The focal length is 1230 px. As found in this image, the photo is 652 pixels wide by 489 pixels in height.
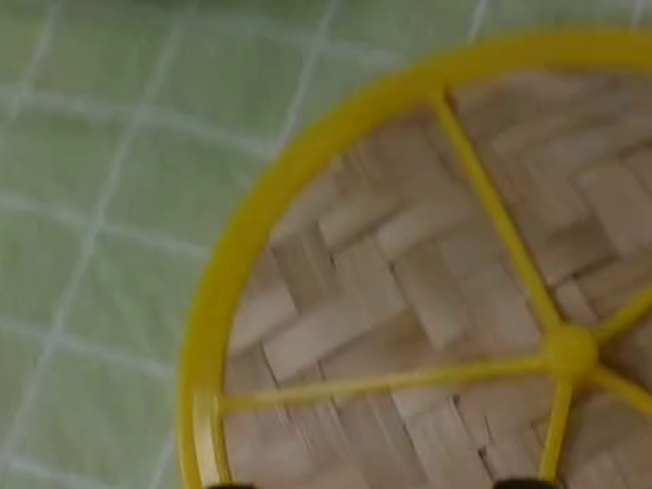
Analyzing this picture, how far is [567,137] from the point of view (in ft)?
1.134

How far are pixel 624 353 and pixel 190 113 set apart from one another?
0.152 metres

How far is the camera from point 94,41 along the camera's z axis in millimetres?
399

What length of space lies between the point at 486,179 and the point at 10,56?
6.51 inches

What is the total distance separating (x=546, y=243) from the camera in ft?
1.097

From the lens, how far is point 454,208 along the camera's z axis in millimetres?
344

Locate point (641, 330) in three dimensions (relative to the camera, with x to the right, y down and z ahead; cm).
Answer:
(8.2, 2.2, 32.2)

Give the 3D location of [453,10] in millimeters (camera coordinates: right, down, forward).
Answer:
(39, -73, 382)

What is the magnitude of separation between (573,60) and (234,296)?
11.9 centimetres

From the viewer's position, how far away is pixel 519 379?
0.324 m

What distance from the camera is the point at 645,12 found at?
37.1 cm

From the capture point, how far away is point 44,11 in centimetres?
40.7

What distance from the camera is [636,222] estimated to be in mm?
332

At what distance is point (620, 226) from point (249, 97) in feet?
0.398

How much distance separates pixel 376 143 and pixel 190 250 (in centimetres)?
6.5

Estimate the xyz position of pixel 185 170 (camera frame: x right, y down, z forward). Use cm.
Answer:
(-4.3, -2.3, 37.7)

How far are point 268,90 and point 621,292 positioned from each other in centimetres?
12.6

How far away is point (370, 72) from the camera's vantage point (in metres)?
0.378
